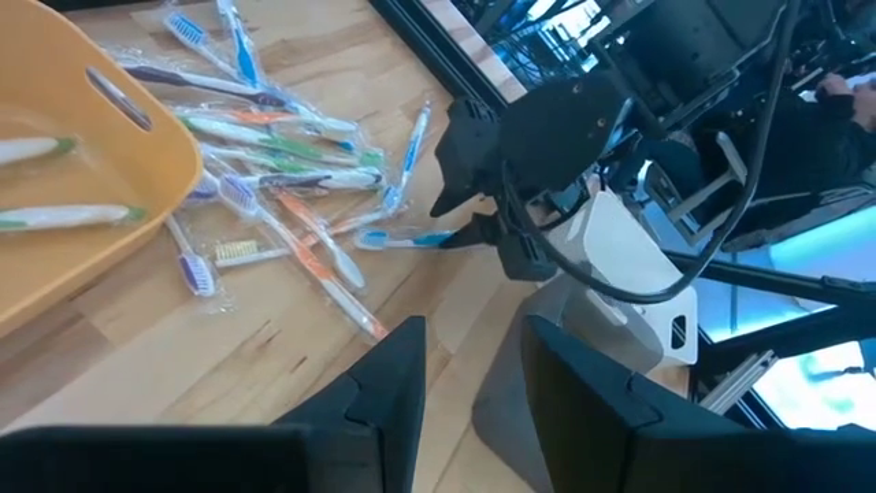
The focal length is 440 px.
How far in front of the end effector tip, along its axis, is the toothbrush at (193, 262)?
(a) 25 mm (b) 180 mm (c) 48 mm (d) 93 mm
-> b
How far off is the yellow bin at (69, 93) from the hand's fingertips?
(a) 560 mm (b) 155 mm (c) 81 mm (d) 295 mm
-> d
how much left or right till im lined up with the toothbrush at (193, 262)
(a) left by 178 mm (b) right by 178 mm
-> a
